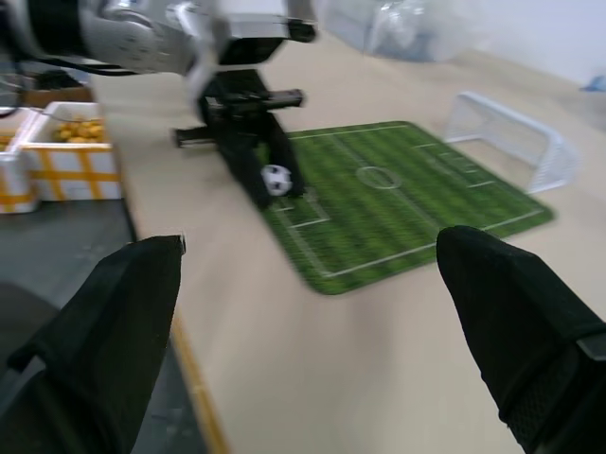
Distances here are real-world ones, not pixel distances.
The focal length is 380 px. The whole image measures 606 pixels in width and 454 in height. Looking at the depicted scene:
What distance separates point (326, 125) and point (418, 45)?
37.1cm

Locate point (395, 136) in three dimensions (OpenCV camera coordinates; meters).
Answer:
(0.103, -0.095, 0.395)

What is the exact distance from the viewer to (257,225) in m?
0.254

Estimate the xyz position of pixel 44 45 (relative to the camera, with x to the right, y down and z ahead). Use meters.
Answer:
(-0.207, -0.147, 0.299)

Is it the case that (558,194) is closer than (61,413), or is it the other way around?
(61,413)

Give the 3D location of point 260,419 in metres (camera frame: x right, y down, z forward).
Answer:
(-0.015, 0.080, 0.153)

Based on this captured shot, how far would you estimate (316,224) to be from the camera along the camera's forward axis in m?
0.260

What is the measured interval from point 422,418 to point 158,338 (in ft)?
0.416

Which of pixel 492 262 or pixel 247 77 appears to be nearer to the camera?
pixel 492 262

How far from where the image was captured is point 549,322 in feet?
0.201

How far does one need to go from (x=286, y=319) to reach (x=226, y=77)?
18.5 cm

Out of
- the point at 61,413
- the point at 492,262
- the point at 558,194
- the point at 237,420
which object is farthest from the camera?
the point at 558,194

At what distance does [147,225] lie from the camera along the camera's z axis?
0.242 metres

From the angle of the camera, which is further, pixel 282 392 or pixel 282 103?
pixel 282 103

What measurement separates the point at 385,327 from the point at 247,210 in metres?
0.126

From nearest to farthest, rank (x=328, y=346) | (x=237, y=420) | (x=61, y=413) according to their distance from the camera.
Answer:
(x=61, y=413) → (x=237, y=420) → (x=328, y=346)

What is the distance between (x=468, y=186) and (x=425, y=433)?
23.2cm

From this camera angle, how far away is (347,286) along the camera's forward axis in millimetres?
218

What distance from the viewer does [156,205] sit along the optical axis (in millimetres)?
260

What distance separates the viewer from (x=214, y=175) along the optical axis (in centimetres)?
29.8

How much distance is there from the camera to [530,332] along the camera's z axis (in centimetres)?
6.5

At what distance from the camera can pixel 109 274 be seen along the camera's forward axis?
0.071 metres

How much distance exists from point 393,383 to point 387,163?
222 millimetres
